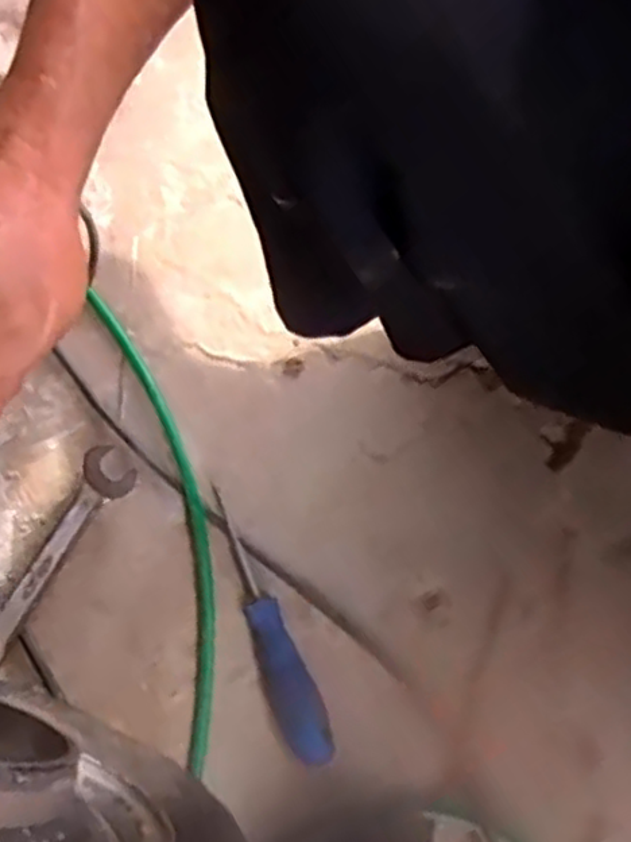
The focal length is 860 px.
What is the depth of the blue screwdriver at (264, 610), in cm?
54.2
